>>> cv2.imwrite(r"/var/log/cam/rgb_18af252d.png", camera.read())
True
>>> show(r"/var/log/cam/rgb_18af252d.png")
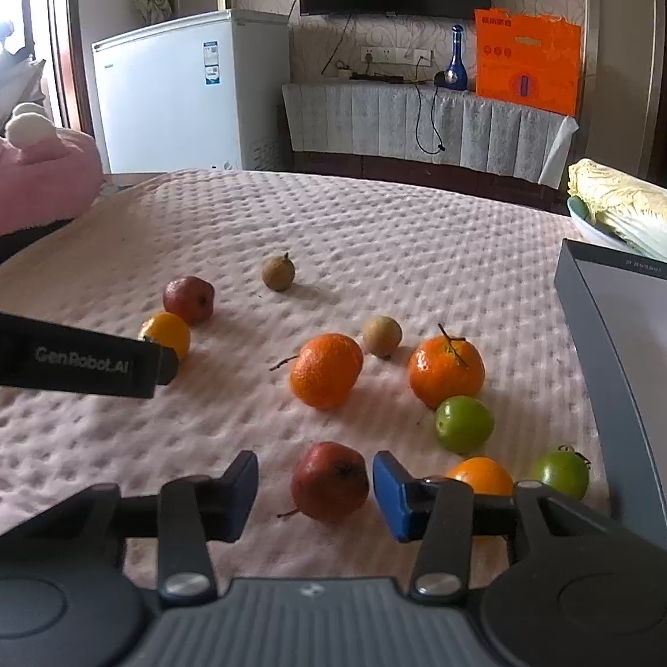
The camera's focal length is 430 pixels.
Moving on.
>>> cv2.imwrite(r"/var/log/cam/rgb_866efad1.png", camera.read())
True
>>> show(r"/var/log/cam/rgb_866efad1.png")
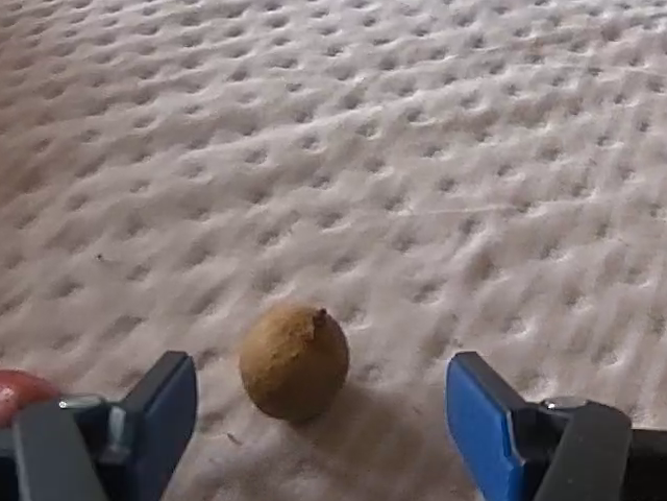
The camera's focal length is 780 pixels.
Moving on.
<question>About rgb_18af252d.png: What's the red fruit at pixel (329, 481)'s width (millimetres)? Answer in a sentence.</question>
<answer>Edge to edge, the red fruit at pixel (329, 481) spans 31 millimeters.</answer>
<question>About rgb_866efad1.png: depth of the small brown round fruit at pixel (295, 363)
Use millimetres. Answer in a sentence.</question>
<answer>The image puts the small brown round fruit at pixel (295, 363) at a depth of 166 millimeters.</answer>
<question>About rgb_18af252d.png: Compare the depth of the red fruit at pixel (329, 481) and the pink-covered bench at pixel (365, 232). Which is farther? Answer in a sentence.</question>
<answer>Of the red fruit at pixel (329, 481) and the pink-covered bench at pixel (365, 232), the one with the larger depth is the pink-covered bench.</answer>
